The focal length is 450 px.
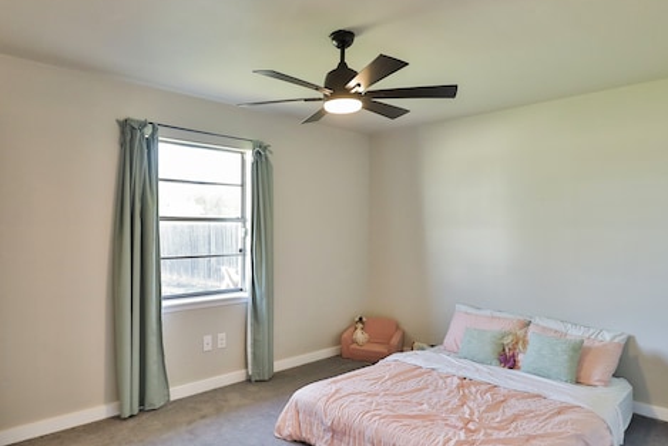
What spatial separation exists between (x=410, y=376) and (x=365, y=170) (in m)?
2.64

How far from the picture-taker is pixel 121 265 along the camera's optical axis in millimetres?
3253

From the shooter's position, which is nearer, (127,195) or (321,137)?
(127,195)

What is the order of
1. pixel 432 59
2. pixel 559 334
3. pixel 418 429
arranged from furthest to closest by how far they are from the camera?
pixel 559 334
pixel 432 59
pixel 418 429

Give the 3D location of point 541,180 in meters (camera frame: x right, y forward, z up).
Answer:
(1.83, 4.14, 0.38)

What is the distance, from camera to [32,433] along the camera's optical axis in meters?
2.92

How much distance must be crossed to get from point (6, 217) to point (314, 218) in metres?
2.74

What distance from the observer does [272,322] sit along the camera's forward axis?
4.31m

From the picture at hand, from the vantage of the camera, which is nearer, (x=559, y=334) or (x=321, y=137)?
(x=559, y=334)

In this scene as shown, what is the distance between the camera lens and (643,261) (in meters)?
3.65

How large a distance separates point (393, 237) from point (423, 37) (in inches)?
111

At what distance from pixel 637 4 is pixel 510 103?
1.78 meters

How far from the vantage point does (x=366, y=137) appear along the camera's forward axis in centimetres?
535

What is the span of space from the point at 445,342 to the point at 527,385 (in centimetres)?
101

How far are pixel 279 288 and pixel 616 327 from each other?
113 inches

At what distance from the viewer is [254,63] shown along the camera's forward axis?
2994mm

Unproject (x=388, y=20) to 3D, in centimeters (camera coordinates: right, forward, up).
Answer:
(28, 243, 108)

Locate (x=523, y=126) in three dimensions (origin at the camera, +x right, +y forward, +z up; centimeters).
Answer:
(171, 423, 88)

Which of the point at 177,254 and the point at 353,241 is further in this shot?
the point at 353,241

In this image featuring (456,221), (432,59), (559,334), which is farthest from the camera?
(456,221)

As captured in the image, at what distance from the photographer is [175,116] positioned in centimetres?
366

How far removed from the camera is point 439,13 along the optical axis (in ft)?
7.77

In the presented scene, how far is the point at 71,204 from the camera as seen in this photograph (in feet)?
10.2
